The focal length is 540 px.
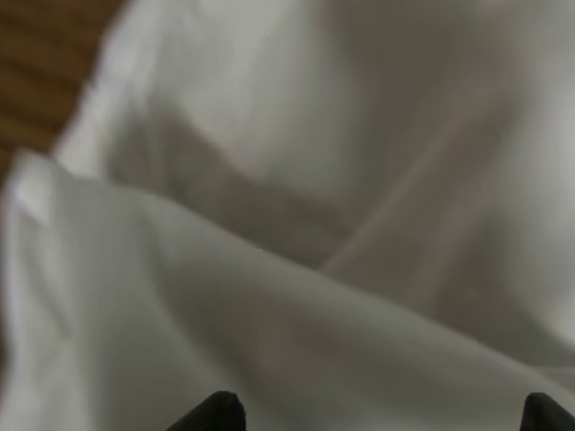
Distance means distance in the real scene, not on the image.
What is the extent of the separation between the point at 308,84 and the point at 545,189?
0.264 feet

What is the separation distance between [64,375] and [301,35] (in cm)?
11.7

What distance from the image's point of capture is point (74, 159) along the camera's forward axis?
0.532 feet

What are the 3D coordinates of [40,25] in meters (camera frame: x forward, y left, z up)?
(0.168, 0.069, 0.054)

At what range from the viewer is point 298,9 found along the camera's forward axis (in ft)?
0.555

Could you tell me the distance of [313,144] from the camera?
0.534 feet

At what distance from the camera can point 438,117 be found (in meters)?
0.164

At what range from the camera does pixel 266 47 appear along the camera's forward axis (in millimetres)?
167

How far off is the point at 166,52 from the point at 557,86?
122 millimetres

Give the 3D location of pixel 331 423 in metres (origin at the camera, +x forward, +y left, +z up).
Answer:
(0.153, -0.013, -0.059)

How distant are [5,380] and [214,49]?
0.350ft

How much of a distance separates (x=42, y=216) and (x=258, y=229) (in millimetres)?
58

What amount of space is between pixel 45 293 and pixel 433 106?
12.2 cm

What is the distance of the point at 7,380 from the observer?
0.153 meters

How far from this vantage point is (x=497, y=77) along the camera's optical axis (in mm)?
166

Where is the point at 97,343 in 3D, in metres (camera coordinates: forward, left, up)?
(0.154, 0.050, -0.034)

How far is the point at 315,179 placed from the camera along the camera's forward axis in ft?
0.528

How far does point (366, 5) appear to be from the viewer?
6.68 inches
